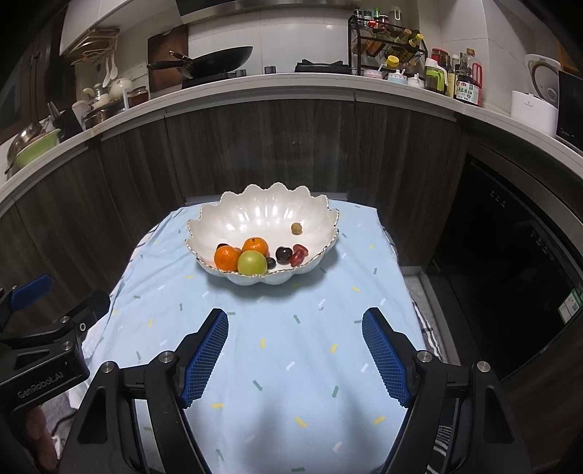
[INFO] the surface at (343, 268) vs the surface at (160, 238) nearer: The surface at (343, 268)
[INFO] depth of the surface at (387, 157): 63 centimeters
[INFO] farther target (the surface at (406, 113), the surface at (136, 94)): The surface at (136, 94)
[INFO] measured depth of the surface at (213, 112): 55 centimeters
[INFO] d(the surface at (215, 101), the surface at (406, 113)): 57 centimeters
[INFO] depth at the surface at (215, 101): 53 centimeters
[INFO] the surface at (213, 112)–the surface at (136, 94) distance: 78 centimeters
